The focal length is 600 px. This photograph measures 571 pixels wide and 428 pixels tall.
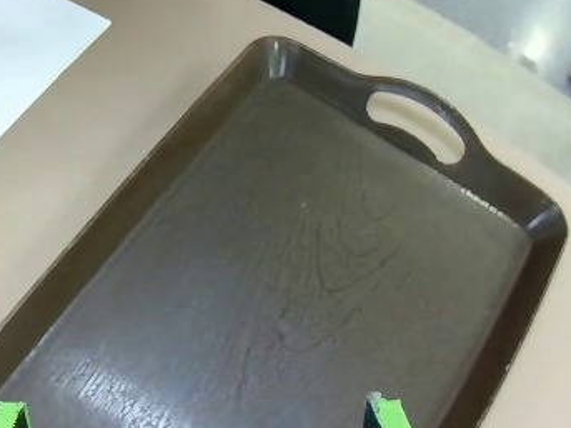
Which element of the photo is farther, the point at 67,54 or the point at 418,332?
the point at 67,54

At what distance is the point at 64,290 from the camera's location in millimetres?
377

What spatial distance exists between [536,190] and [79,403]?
35.9cm

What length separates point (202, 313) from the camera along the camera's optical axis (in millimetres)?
388

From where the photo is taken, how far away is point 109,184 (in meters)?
0.42

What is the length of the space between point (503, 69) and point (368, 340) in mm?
1621

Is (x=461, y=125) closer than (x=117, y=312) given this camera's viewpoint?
No

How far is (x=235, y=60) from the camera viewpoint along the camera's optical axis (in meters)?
0.45

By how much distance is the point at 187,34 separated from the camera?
0.49 metres

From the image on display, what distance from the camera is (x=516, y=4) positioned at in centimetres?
193.0

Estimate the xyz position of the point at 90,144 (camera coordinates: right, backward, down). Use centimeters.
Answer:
(-14.6, -43.5, -5.4)

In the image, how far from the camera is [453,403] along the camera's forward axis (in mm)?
381

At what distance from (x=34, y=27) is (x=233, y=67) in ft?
0.64

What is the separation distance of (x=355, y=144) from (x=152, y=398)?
0.782 feet

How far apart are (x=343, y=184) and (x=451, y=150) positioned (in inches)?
3.72

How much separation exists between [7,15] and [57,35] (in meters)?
0.06

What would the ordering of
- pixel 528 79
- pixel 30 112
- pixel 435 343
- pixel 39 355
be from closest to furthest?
pixel 39 355
pixel 435 343
pixel 30 112
pixel 528 79

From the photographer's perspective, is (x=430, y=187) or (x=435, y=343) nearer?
(x=435, y=343)

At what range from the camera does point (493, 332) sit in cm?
40.3

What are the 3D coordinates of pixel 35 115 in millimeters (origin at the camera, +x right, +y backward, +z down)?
(-195, -443, -80)

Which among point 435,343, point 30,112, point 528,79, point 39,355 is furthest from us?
point 528,79

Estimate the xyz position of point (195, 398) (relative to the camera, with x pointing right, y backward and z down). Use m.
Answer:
(-0.055, -0.364, 0.117)

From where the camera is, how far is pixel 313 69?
0.47m
